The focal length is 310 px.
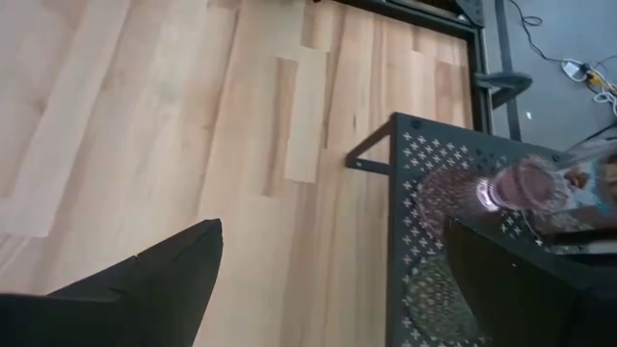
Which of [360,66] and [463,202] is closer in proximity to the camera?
[463,202]

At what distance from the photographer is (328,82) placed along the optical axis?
0.45m

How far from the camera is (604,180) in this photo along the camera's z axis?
238 millimetres

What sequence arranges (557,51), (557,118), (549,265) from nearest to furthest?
(549,265) → (557,118) → (557,51)

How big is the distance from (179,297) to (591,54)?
287.5 centimetres

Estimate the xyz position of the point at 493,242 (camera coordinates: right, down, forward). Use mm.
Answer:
(51, 18, 84)

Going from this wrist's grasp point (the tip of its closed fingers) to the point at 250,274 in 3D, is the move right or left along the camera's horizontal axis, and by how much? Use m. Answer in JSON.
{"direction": "left", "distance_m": 0.074}

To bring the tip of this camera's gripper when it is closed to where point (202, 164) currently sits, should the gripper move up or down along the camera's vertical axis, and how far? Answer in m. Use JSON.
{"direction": "up", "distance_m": 0.032}

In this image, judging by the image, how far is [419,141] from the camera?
0.30 metres

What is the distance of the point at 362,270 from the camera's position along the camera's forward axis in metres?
0.39

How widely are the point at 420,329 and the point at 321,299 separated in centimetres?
14.3

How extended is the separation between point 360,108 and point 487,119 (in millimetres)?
212

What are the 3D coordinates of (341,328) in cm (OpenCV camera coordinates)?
(4.2, 17.8, 36.4)

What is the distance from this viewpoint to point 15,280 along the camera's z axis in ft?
0.98

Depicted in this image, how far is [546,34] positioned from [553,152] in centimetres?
228.2

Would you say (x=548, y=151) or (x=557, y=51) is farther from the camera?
(x=557, y=51)

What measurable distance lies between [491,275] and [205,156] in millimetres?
345

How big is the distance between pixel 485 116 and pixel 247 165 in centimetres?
38.0

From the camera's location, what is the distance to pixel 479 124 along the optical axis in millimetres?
490

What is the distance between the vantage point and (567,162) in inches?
11.56

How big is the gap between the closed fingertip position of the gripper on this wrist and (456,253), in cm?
3.9

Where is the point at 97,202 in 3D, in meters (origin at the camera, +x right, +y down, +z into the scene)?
(-0.224, 0.029, 0.335)

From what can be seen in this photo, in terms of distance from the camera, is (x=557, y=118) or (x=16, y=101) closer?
(x=16, y=101)

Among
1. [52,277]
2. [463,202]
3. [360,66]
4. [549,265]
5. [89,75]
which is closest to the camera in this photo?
[549,265]

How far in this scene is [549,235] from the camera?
0.951 ft

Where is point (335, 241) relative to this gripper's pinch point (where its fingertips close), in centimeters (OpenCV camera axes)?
(2.5, 6.3, 28.1)

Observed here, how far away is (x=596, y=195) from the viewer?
0.24m
